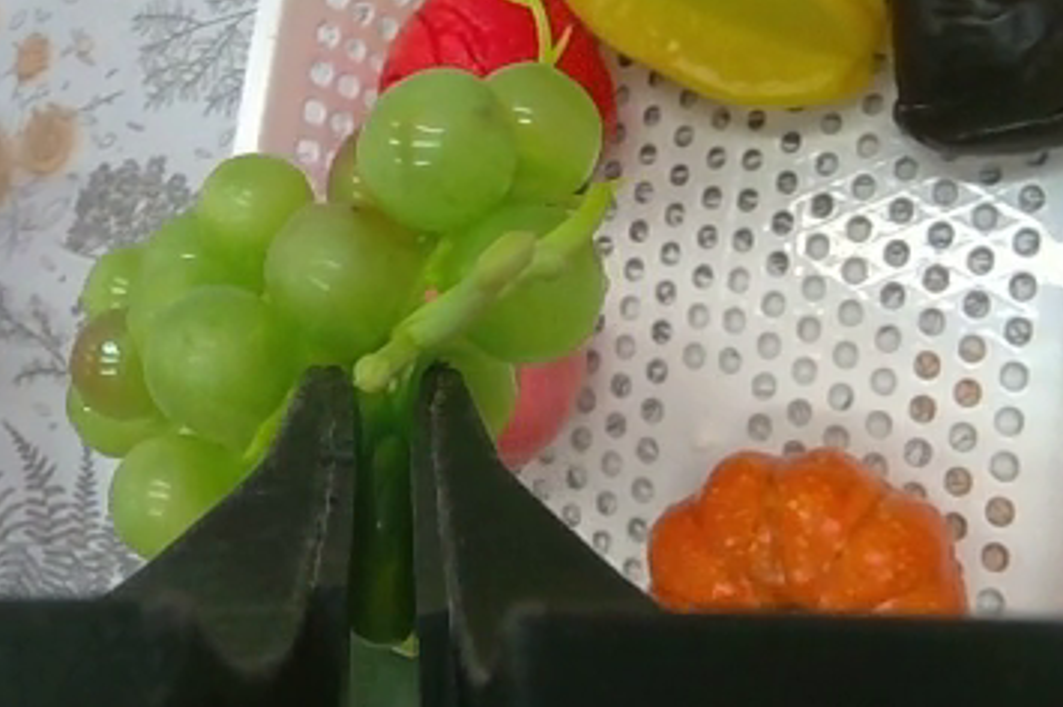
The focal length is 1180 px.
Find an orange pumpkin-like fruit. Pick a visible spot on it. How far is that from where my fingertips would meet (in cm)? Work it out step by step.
Where the fingertips would meet: at (391, 395), depth ≈ 14.9 cm
Orange pumpkin-like fruit: at (803, 531), depth ≈ 28.1 cm
Ahead = object depth − fingertip depth = 28.1 − 14.9 = 13.2 cm
Right of the fingertips ≈ 9.8 cm
Down from the fingertips ≈ 5.0 cm
Straight-line distance = √(ahead² + right² + down²) = √(13.2² + 9.8² + 5.0²) = 17.2 cm
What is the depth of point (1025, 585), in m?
0.302
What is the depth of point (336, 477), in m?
0.103
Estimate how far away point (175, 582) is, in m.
0.081
